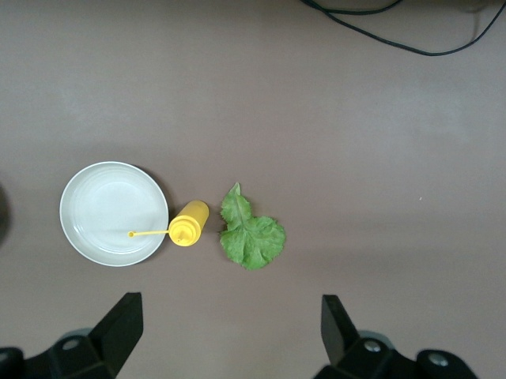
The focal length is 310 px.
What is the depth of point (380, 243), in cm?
61.4
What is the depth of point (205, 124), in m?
0.570
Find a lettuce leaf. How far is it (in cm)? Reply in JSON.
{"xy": [251, 236], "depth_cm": 58.9}
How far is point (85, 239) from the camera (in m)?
0.579
